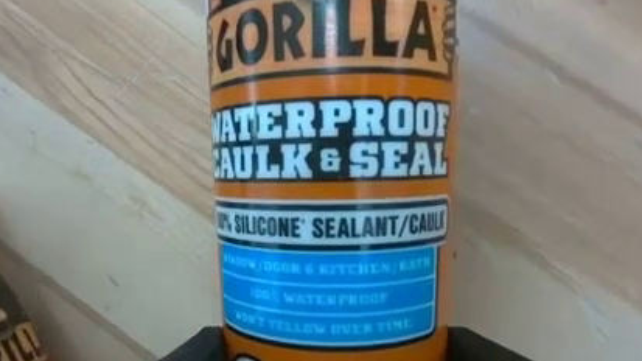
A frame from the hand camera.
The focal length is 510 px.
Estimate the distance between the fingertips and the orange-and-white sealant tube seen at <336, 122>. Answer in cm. 5.0
